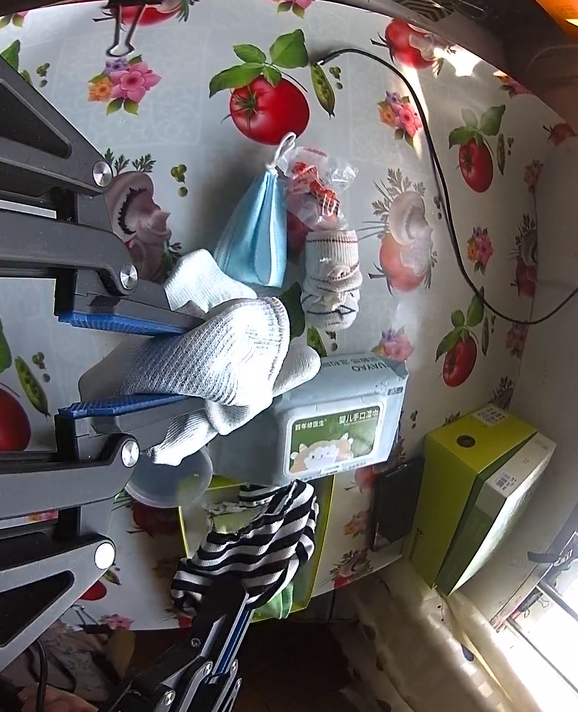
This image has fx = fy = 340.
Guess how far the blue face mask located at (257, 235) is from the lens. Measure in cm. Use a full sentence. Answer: The estimated depth of the blue face mask located at (257, 235) from the camera is 23.1 cm.
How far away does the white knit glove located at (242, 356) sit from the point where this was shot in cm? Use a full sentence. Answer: The white knit glove located at (242, 356) lies at roughly 11.6 cm from the camera.
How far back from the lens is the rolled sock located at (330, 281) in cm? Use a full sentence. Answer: Along the camera's viewing axis, the rolled sock located at (330, 281) is 24.6 cm out.
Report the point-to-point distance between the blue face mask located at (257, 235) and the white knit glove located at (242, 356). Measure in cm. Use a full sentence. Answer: distance from the blue face mask located at (257, 235) to the white knit glove located at (242, 356) is roughly 14.4 cm
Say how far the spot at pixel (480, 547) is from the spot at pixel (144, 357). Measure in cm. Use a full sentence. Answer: Between the spot at pixel (480, 547) and the spot at pixel (144, 357), the distance is 43.9 cm.
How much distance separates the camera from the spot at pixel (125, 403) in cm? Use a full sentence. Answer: The camera sees the spot at pixel (125, 403) at a depth of 8.1 cm.
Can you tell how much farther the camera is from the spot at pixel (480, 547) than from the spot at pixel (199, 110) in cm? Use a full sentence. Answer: The depth of the spot at pixel (480, 547) exceeds that of the spot at pixel (199, 110) by 12.2 cm.
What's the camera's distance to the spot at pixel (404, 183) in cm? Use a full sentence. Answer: Relative to the camera, the spot at pixel (404, 183) sits at a depth of 28.5 cm.
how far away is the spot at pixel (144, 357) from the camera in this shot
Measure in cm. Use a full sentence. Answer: From the lens, the spot at pixel (144, 357) is about 10.6 cm away.
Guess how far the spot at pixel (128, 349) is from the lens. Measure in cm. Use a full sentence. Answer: Measured from the camera, the spot at pixel (128, 349) is 11.3 cm away.
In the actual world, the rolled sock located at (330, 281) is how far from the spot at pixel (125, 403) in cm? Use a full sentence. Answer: The real-world distance between the rolled sock located at (330, 281) and the spot at pixel (125, 403) is approximately 19.4 cm.
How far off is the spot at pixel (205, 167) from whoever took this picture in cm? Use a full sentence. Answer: Measured from the camera, the spot at pixel (205, 167) is 22.2 cm away.
